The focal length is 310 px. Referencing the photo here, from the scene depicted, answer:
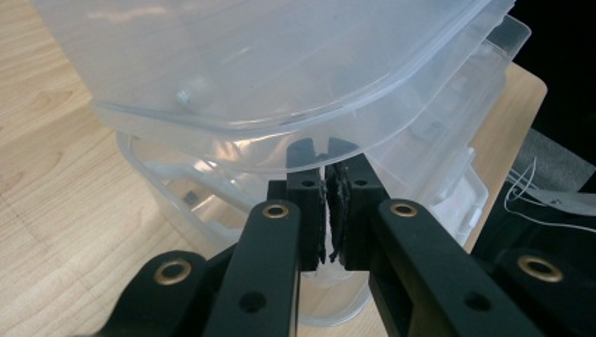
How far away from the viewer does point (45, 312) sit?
0.217 m

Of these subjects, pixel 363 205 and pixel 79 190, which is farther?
pixel 79 190

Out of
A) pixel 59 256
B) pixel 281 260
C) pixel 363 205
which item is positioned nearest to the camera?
pixel 281 260

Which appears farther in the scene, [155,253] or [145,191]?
[145,191]

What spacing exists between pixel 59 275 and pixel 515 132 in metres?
0.538

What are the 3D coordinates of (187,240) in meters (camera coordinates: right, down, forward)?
(-0.094, 0.063, 0.261)

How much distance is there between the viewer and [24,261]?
0.230 m

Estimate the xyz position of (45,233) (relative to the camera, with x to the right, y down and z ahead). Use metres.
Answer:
(-0.202, 0.053, 0.243)

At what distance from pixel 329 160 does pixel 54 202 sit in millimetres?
271

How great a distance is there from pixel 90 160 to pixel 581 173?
1.808 m

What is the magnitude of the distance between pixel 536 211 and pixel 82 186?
50.2 cm

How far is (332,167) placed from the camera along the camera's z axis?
10.2 cm

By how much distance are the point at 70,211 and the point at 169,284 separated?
0.857ft

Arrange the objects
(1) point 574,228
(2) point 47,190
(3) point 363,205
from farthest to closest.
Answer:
(1) point 574,228 > (2) point 47,190 > (3) point 363,205

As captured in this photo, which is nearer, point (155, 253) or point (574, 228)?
point (155, 253)

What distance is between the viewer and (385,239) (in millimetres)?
70

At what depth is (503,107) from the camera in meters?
0.446

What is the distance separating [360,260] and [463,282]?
0.118 ft

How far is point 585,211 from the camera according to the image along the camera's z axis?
35.5cm

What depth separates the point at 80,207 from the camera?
0.259 m

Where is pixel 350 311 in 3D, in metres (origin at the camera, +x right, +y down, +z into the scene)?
(0.045, 0.120, 0.253)

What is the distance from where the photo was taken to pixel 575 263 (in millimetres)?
279

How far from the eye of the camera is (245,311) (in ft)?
0.166
